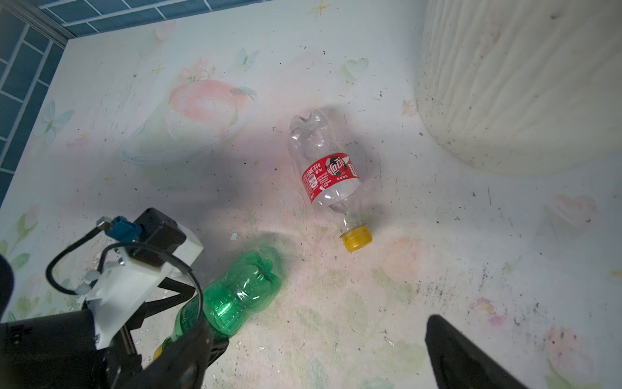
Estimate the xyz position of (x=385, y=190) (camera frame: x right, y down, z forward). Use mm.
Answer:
(87, -15, 272)

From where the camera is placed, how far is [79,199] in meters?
0.40

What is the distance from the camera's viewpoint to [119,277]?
18.3cm

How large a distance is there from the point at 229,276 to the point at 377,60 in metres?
0.33

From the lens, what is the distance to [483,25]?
13.7 cm

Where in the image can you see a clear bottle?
(328, 175)

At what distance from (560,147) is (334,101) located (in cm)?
24.2

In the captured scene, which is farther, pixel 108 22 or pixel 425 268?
pixel 108 22

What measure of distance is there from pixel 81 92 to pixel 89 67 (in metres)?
0.06

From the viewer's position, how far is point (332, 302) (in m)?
0.26

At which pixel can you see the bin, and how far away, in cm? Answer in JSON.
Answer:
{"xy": [521, 83], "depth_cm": 14.2}

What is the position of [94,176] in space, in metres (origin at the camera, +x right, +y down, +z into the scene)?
(-0.411, -0.048, 0.406)

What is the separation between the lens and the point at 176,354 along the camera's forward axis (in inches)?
2.86

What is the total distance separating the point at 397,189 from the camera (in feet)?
0.88

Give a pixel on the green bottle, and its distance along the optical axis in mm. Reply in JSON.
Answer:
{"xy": [242, 297], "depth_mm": 228}

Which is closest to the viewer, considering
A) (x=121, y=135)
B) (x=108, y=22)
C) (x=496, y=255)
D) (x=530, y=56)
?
(x=530, y=56)

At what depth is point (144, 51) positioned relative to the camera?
454mm

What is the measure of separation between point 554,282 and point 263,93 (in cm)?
42.2

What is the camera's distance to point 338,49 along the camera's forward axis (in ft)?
1.11

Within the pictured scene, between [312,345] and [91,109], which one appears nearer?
[312,345]
